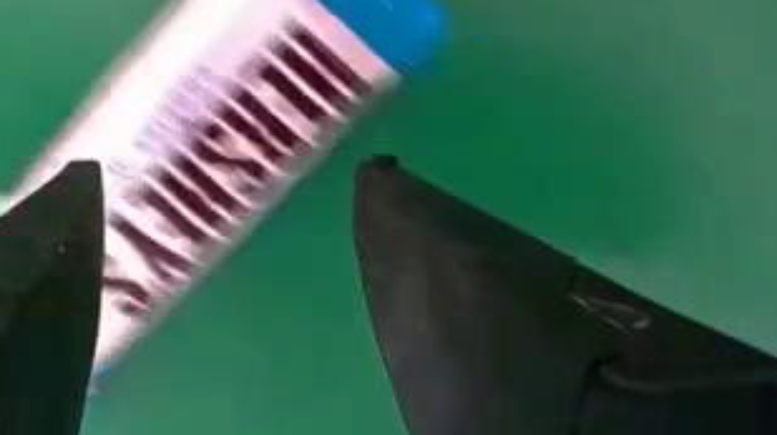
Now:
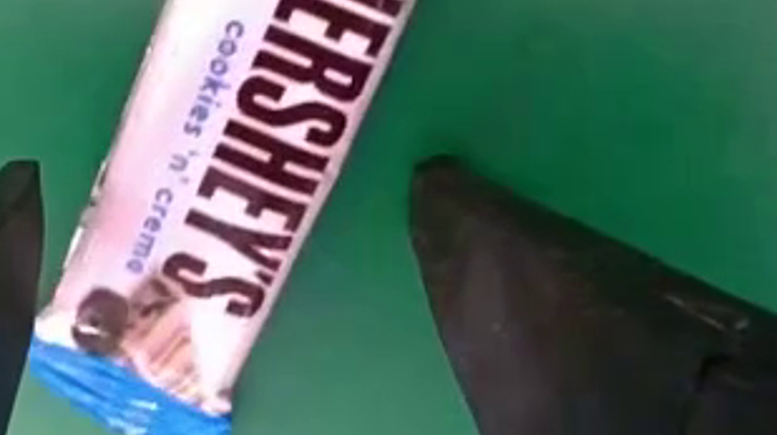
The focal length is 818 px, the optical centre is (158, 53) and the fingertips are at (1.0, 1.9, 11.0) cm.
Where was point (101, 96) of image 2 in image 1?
[48, 95]
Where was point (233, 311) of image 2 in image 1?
[127, 312]
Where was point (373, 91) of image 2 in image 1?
[304, 168]
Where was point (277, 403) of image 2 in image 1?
[143, 396]
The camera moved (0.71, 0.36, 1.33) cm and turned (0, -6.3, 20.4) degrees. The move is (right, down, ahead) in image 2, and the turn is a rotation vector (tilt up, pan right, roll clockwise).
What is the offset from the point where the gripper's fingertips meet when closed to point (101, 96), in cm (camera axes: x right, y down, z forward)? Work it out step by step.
Same point in image 1: (48, 95)
Lens distortion: small
Without the rotation = (48, 95) rotated by (0, 6.3, -20.4) degrees = (158, 114)
Parallax in x = 158 - 101 = 57 px
Pixels from centre = 158 - 158 = 0 px
Depth = (focal length * move right - pixels from centre * move ahead) / parallax = (818 * 0.71 - 0 * 1.33) / 57 = (580.78 - 0) / 57 = 580.78 / 57 = 10.2 cm
Right of the camera = (x - centre x) * depth / focal length = (101 - 158) * 10.2 / 818 = -0.7 cm
Down from the camera = (y - centre y) * depth / focal length = (96 - 53) * 10.2 / 818 = 0.5 cm
Offset = (right, down, depth) - fingertips = (-0.7, 0.5, 10.2) - (1.0, 1.9, 11.0) = (-1.7, -1.4, -0.8) cm
Would closing now pinch that exact spot? maybe
